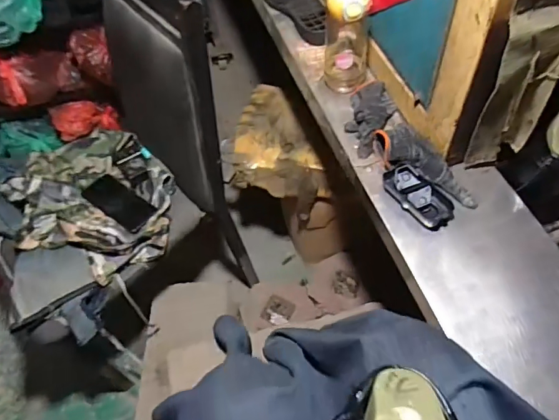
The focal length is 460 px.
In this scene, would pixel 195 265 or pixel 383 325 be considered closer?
pixel 383 325

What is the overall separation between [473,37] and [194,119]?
49.5 centimetres

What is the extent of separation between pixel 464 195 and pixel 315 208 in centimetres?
52.0

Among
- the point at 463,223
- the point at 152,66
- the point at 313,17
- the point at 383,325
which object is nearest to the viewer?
the point at 383,325

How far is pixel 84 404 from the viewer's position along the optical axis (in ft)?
3.974

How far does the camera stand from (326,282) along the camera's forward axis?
1.341 m

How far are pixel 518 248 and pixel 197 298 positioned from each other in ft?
2.497

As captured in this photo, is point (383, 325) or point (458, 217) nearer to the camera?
point (383, 325)

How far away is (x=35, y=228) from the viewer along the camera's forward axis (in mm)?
938

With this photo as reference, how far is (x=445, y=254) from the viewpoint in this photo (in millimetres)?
647

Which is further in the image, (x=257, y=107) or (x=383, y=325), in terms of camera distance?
(x=257, y=107)

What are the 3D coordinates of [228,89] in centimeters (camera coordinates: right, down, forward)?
(-22.6, -53.8, 203.2)

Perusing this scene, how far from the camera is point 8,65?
1262 mm

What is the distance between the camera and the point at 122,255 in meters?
0.926

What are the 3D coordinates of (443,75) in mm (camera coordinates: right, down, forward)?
(227, -185, 619)

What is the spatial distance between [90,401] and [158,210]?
58.2 cm

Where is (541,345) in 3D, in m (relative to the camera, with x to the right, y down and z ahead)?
(0.317, 0.164, 0.546)

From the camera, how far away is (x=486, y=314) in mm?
589

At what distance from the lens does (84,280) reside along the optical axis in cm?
89.4

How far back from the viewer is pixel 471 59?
54.3cm

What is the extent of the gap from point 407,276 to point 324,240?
591mm

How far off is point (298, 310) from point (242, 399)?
2.834ft

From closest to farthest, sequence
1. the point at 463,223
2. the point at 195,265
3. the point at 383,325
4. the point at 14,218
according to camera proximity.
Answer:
the point at 383,325 → the point at 463,223 → the point at 14,218 → the point at 195,265
